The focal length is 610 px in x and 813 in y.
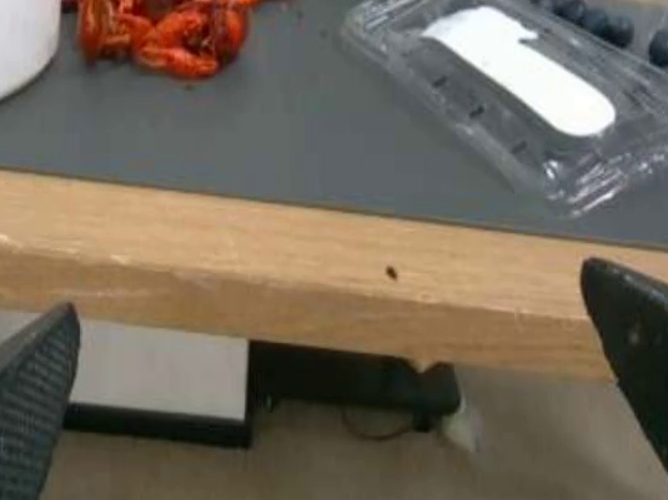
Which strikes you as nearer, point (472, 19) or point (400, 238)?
point (400, 238)

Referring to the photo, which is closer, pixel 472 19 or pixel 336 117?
pixel 336 117

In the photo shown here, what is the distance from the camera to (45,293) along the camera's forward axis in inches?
8.52

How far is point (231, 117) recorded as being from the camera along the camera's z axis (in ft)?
1.014

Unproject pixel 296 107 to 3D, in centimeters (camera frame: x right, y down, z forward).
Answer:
(-2.1, -5.8, 32.8)

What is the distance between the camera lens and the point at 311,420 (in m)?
1.250

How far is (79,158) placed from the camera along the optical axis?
0.257m

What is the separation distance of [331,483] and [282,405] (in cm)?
17.6

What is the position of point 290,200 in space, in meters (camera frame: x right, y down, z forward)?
(-0.019, -0.016, 0.258)

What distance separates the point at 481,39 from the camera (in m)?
0.363

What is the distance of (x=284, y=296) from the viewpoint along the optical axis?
22.2 cm

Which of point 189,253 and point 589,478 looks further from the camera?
point 589,478

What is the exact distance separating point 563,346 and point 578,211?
0.232 feet

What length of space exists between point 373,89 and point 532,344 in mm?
170

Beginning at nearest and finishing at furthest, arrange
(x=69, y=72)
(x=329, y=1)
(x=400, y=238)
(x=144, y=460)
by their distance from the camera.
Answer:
(x=400, y=238)
(x=69, y=72)
(x=329, y=1)
(x=144, y=460)

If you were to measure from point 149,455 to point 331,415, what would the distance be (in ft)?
1.223

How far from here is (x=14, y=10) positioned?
10.65 inches

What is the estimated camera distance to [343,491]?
1141 millimetres

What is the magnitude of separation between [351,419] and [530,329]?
1.065 metres

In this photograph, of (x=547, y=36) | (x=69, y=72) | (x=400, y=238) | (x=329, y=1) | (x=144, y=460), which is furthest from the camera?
(x=144, y=460)

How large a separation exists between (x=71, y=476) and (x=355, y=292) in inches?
40.11

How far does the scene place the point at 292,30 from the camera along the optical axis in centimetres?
42.2

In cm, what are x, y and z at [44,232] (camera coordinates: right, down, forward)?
(-10.9, -0.5, 21.9)
